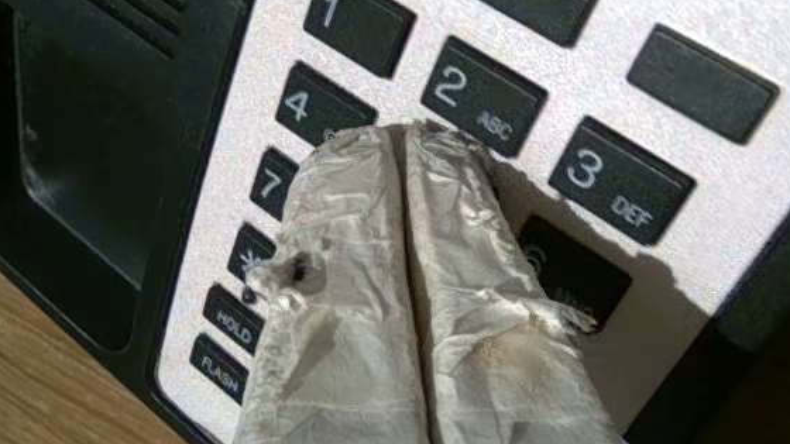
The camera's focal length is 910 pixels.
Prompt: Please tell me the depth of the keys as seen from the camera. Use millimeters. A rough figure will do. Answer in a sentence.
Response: The camera is separated from the keys by 112 mm.

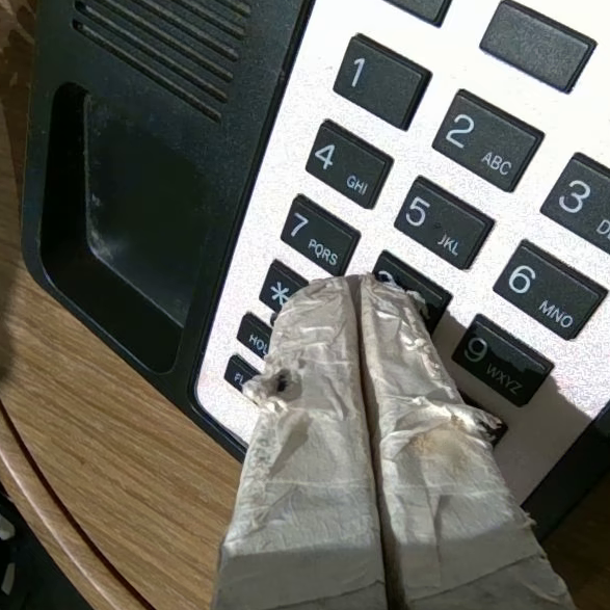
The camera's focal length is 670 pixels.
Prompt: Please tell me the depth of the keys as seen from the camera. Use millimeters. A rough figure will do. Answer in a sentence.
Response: The camera is separated from the keys by 100 mm.

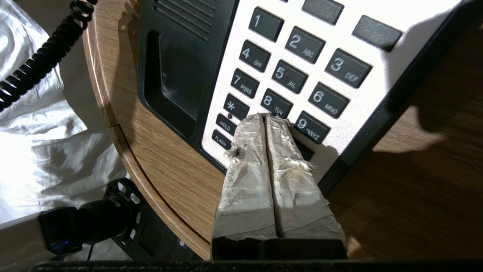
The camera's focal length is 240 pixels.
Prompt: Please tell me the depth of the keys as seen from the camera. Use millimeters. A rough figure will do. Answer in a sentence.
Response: The camera is separated from the keys by 108 mm.

